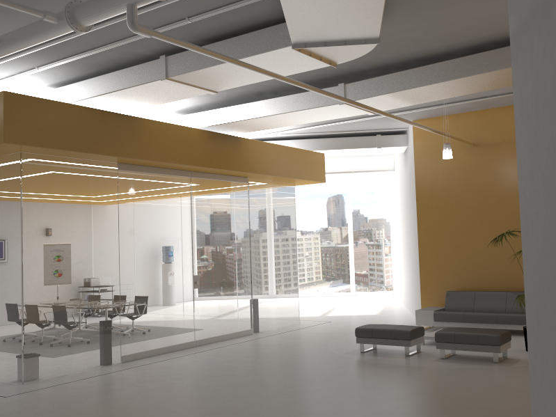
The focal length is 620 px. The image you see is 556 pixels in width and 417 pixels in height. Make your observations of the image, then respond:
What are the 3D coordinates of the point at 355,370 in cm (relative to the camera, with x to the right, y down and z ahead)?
(111, 231, 874)

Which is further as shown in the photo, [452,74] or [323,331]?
[323,331]

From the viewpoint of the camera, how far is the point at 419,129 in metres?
13.6

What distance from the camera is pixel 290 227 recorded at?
14.2 metres

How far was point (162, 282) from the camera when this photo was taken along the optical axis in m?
11.0

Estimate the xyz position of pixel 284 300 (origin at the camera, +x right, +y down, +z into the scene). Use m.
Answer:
(0.14, 2.06, 13.85)

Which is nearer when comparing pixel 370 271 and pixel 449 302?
pixel 449 302

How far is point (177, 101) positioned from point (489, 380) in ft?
23.2

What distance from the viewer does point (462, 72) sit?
8545 mm

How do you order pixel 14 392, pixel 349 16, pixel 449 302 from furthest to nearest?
pixel 449 302
pixel 14 392
pixel 349 16

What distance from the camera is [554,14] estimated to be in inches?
174

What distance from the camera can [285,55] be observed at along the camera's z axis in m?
7.48

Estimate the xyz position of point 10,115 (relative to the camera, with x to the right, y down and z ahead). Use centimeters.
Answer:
(-356, -123, 833)

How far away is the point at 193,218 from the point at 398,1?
6169 millimetres

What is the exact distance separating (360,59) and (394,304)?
10.4 m

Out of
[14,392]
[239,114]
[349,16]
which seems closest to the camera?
[349,16]

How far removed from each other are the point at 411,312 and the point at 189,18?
10593 mm

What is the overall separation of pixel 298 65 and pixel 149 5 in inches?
79.7

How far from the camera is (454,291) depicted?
12633 mm

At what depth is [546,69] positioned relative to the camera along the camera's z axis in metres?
4.64

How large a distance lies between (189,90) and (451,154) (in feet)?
15.9

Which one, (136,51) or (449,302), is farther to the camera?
(449,302)

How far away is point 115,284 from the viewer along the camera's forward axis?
1015cm
